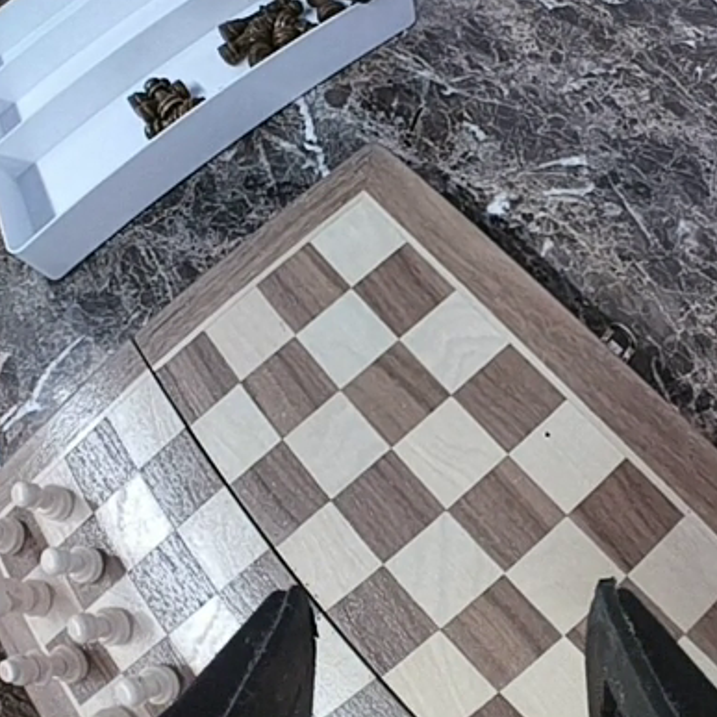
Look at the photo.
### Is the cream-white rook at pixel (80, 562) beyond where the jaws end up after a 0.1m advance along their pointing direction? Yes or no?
no

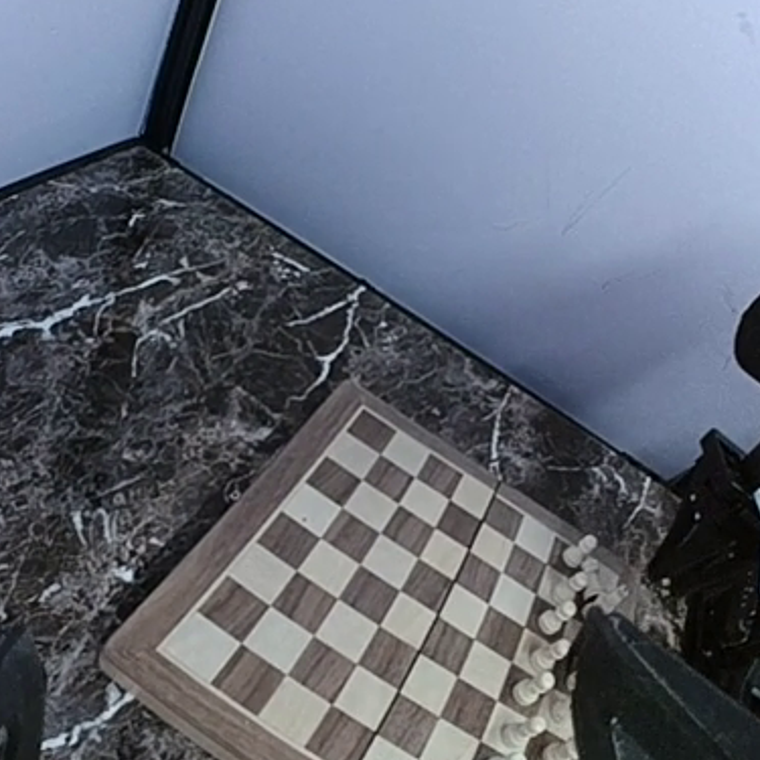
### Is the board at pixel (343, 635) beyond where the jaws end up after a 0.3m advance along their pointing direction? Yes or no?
no

